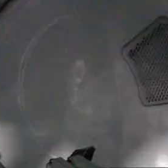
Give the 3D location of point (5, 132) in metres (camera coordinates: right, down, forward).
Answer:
(-0.189, 0.119, 0.537)

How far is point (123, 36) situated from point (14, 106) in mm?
332

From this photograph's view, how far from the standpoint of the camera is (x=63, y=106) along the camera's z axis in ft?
1.827

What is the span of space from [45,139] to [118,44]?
1.046 feet

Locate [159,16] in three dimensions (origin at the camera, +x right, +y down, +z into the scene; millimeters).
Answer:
(201, -181, 505)

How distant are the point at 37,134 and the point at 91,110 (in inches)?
5.93

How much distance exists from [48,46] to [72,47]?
0.190 ft

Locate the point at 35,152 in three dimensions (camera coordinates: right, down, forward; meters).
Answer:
(-0.121, 0.177, 0.542)

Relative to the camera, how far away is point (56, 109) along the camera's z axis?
55.7 cm

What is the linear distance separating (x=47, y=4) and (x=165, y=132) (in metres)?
0.460

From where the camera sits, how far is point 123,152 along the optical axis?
552 millimetres

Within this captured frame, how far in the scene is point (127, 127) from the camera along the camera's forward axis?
55.0cm

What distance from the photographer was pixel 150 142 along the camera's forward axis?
542 millimetres

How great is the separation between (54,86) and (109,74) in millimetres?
149

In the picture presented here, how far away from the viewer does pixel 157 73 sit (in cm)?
52.9

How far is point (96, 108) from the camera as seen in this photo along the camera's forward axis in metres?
0.556

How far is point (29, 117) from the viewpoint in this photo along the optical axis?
0.552 meters

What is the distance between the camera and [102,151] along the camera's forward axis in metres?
0.560
